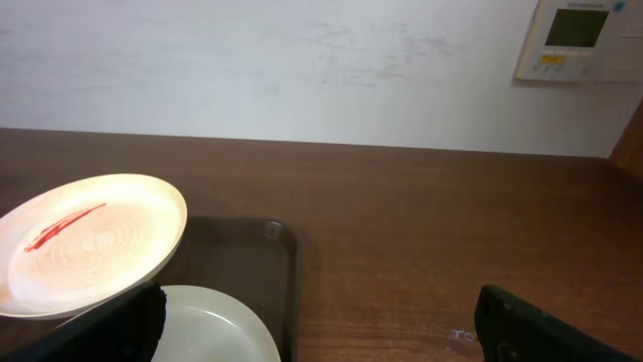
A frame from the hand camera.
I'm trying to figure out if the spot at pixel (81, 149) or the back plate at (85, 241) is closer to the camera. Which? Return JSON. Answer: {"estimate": "back plate at (85, 241)"}
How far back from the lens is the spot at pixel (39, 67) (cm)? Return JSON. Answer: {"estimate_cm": 56.8}
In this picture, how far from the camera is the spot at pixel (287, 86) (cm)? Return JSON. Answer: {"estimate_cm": 58.4}
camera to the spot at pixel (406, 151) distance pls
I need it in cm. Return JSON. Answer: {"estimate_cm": 62.4}
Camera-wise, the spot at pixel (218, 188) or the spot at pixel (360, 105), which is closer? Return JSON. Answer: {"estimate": "spot at pixel (218, 188)"}
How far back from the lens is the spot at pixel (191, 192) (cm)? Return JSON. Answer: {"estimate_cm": 45.6}
